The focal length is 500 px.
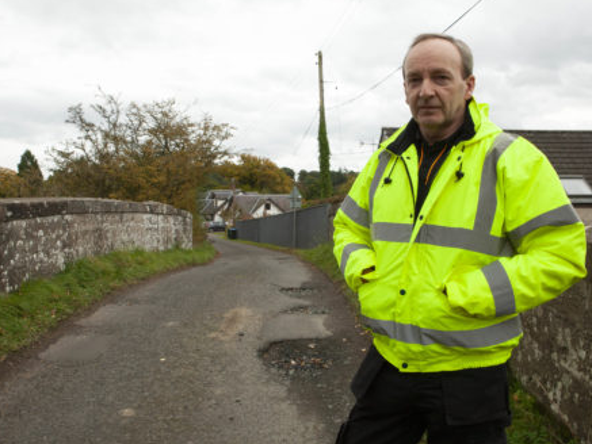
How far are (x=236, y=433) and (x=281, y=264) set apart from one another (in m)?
10.1

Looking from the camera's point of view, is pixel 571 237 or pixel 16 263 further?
pixel 16 263

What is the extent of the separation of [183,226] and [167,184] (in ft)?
8.67

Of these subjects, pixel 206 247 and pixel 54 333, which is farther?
pixel 206 247

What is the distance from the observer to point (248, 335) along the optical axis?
551cm

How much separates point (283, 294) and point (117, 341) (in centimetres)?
330

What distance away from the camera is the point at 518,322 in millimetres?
1688

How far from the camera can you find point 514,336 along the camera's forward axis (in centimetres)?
166

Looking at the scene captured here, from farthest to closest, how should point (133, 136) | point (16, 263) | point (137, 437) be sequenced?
1. point (133, 136)
2. point (16, 263)
3. point (137, 437)

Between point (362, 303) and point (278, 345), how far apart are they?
3487 mm

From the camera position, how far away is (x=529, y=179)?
5.17 ft

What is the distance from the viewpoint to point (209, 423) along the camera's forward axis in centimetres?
341

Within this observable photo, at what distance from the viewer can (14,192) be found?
1566 cm

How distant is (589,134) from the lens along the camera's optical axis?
2177cm

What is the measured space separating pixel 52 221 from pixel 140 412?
4853 mm

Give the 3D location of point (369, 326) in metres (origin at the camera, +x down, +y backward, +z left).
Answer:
(0.40, -1.88, -0.27)

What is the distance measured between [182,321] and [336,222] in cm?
424

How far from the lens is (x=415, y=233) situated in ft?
5.67

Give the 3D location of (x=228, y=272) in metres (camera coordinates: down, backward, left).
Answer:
(1.10, -10.80, 1.46)

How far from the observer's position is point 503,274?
1.53 m

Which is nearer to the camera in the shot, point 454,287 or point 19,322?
point 454,287

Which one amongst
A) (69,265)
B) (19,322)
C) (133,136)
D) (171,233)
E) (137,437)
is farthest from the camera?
(133,136)

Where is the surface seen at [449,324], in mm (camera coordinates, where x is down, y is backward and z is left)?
(331, -1614, -494)
